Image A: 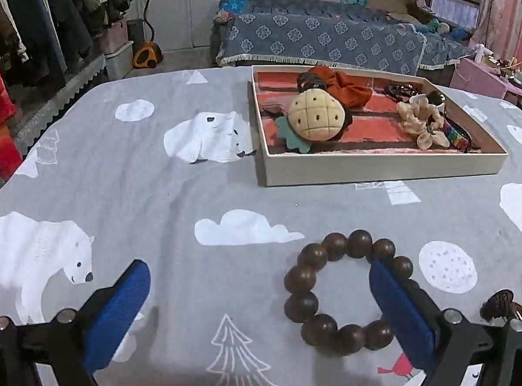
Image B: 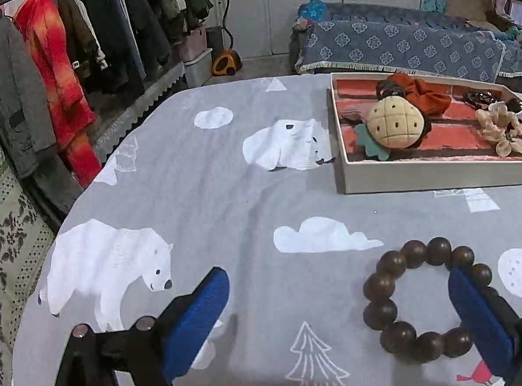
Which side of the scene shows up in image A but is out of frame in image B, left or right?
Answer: right
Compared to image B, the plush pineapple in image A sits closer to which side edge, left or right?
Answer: left
